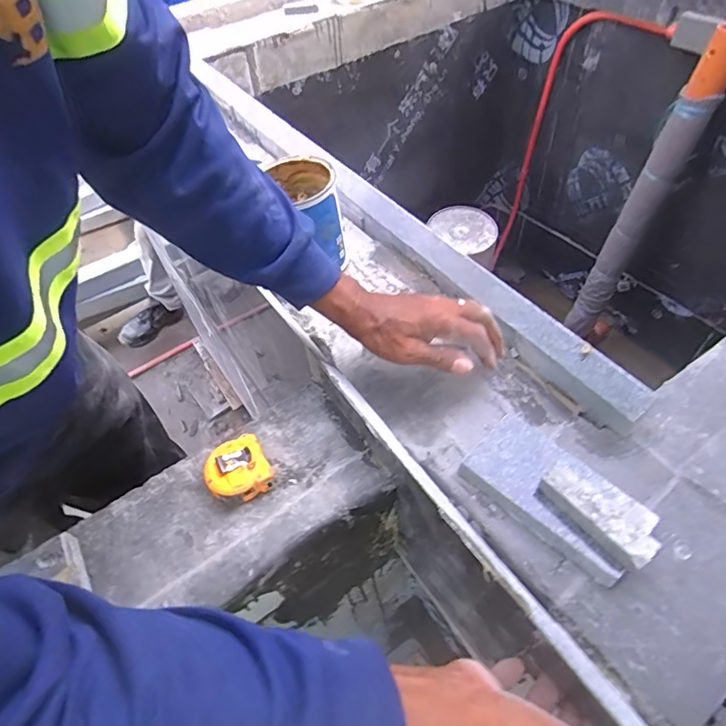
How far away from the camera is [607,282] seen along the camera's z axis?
65.95 inches

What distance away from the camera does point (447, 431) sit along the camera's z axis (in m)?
0.491

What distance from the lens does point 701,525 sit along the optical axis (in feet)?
1.369

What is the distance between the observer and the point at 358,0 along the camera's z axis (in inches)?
50.41

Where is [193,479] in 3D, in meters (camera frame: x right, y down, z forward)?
(-0.168, 0.115, 0.480)

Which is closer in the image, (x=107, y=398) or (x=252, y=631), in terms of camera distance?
(x=252, y=631)

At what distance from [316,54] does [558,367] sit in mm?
1182

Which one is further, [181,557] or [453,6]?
[453,6]

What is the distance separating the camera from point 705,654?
0.360 metres

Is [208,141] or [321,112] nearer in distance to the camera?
[208,141]

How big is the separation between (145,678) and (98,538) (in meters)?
0.242

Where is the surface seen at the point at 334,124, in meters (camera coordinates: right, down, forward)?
(-0.083, -0.702, 1.431)

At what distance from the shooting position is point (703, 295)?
1617 millimetres

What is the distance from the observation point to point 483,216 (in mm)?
1891

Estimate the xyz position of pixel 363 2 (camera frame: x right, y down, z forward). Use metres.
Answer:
(0.001, -0.947, 1.278)

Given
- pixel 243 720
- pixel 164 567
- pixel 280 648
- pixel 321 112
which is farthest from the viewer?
pixel 321 112

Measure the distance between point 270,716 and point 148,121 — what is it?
0.375 metres

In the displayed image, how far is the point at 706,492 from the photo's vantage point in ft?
1.419

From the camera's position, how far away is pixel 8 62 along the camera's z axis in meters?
0.239

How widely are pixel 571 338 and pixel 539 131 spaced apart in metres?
1.636

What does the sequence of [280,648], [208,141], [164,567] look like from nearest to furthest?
[280,648]
[208,141]
[164,567]

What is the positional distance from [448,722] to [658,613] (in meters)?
0.215

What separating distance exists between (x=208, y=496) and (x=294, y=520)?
0.295ft
